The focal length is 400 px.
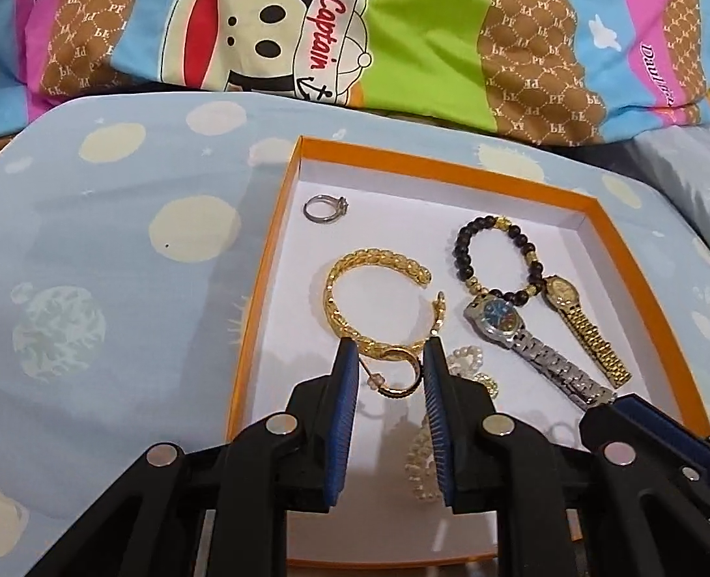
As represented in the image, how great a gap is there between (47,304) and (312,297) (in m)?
0.131

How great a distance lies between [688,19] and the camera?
1.335 ft

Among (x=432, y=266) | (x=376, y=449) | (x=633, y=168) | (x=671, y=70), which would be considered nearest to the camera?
(x=376, y=449)

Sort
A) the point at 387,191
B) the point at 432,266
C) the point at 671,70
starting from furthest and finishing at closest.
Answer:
the point at 671,70 > the point at 387,191 > the point at 432,266

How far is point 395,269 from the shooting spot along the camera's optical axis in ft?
0.666

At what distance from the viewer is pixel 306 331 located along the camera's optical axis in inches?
6.74

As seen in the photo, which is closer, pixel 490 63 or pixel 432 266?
pixel 432 266

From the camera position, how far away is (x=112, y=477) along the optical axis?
0.114 meters

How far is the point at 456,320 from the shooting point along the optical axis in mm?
189

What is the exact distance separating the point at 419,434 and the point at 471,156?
232mm

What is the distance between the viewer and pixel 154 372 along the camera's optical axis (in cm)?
14.5

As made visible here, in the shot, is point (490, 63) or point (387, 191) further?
point (490, 63)

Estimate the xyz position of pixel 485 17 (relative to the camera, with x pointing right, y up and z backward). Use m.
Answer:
(0.141, 0.298, -0.352)

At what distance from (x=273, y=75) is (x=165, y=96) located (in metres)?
0.106

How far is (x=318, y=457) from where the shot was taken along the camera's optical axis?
0.075 metres

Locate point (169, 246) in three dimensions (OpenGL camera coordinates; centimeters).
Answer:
(-9.4, 1.9, -18.6)

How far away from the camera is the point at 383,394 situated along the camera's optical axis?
0.517ft

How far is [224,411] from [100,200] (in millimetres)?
147

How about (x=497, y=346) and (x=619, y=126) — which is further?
(x=619, y=126)

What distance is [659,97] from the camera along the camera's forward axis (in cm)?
40.2

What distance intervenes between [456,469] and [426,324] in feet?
0.380

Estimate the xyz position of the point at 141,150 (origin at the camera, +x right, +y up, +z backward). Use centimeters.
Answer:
(-14.6, 8.7, -23.0)

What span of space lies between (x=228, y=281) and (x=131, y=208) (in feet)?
0.259
